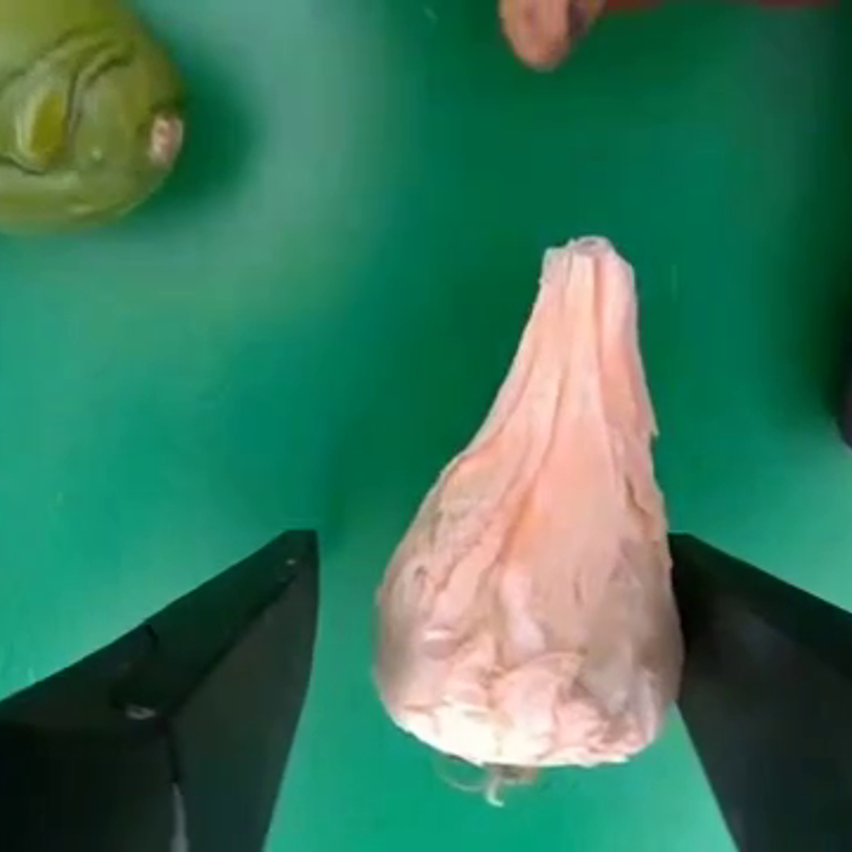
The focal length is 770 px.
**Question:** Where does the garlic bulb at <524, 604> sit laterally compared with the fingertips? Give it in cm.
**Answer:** 0.5 centimeters right

